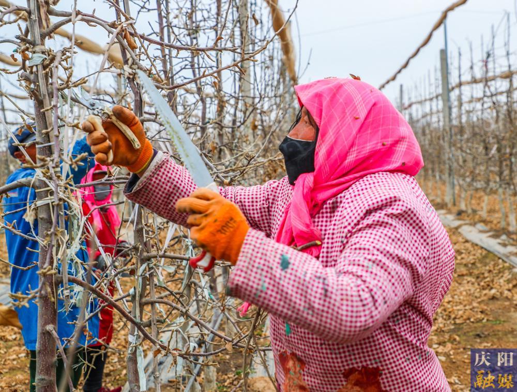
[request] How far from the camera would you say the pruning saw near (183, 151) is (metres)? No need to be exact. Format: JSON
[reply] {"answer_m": 1.5}
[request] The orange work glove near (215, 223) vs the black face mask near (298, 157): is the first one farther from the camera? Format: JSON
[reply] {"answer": false}
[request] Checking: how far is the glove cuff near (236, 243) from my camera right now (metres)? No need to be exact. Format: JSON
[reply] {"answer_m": 1.4}
